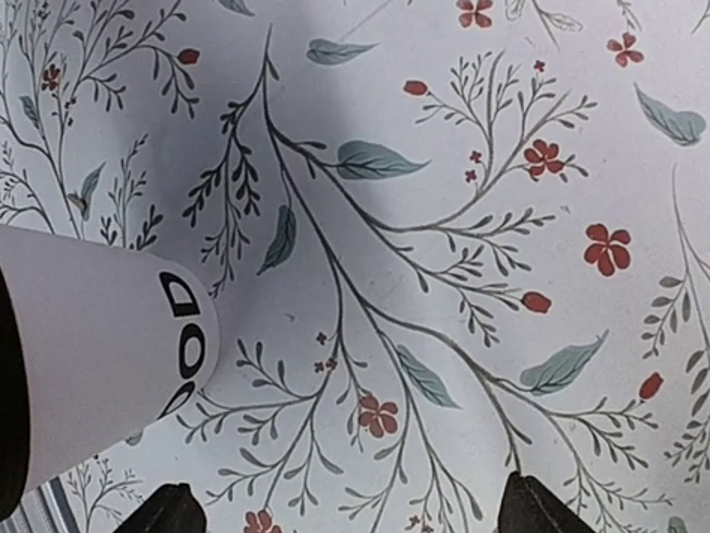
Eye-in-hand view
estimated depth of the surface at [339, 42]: 178 mm.
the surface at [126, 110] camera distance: 209 mm.
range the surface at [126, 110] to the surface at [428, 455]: 192 mm.
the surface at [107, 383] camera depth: 125 mm.
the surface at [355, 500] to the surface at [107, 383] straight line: 101 mm.
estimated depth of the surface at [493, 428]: 163 mm.
